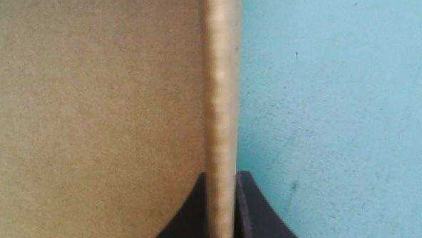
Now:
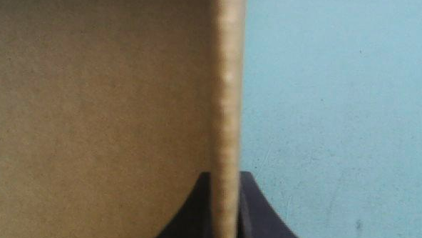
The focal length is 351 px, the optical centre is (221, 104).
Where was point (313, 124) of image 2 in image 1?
[279, 78]
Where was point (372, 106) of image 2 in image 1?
[347, 69]
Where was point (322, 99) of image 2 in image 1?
[297, 53]
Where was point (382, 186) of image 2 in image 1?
[330, 153]
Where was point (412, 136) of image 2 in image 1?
[379, 108]
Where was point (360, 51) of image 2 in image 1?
[354, 5]
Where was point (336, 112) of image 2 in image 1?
[307, 69]
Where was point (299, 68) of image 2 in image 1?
[282, 16]
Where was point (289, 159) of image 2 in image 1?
[245, 109]
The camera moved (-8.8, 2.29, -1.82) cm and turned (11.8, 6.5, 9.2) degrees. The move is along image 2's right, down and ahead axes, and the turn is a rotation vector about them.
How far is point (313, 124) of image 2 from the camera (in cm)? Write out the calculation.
In image 1: (279, 78)
Lens distortion: small
Without the rotation = (279, 78) rotated by (-11.8, -6.5, -9.2) degrees = (240, 145)
Parallax in x = 240 − 313 = -73 px
Pixels from centre = 240 − 221 = 19 px
Depth = (focal length × move right − pixels from centre × move ahead) / parallax = (351 × (-8.8) − 19 × (-1.82)) / (-73) = (-3088.8 − (-34.58)) / (-73) = -3054.22 / (-73) = 41.8 cm
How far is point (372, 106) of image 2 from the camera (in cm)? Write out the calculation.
In image 1: (347, 69)
Lens distortion: small
Without the rotation = (347, 69) rotated by (-11.8, -6.5, -9.2) degrees = (302, 125)
Parallax in x = 302 − 372 = -70 px
Pixels from centre = 302 − 221 = 81 px
Depth = (focal length × move right − pixels from centre × move ahead) / parallax = (351 × (-8.8) − 81 × (-1.82)) / (-70) = (-3088.8 − (-147.42)) / (-70) = -2941.38 / (-70) = 42.0 cm
